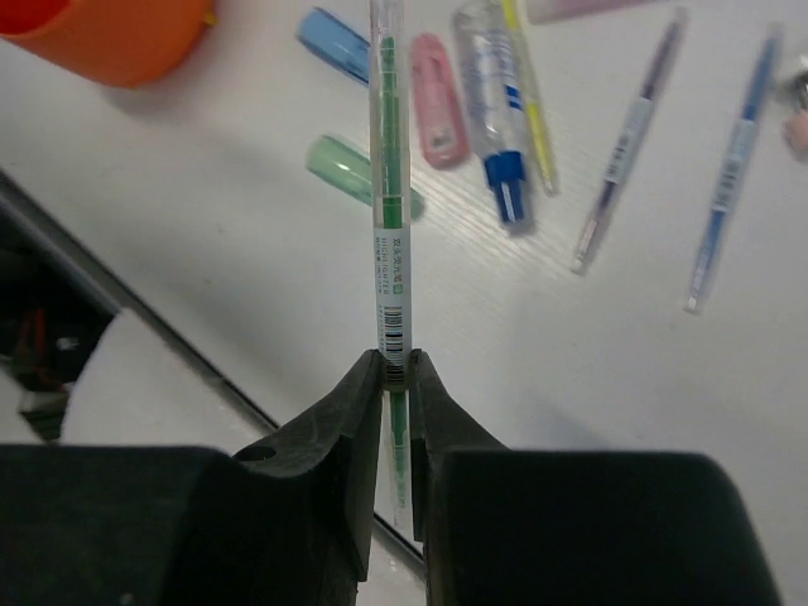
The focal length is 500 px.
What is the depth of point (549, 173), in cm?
28.9
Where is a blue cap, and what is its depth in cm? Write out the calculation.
Pixel: (323, 34)
Edges: (328, 61), (350, 29)
Span in the image = sqrt((350 - 328)**2 + (61 - 29)**2) = 39 px
Real span ~ 2.5 cm
Depth = focal length * real span / span in the image = 500 * 2.5 / 39 = 32.1 cm
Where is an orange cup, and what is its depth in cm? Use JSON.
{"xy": [116, 43], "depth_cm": 32.5}
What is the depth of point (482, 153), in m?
0.287
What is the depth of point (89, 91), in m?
0.418
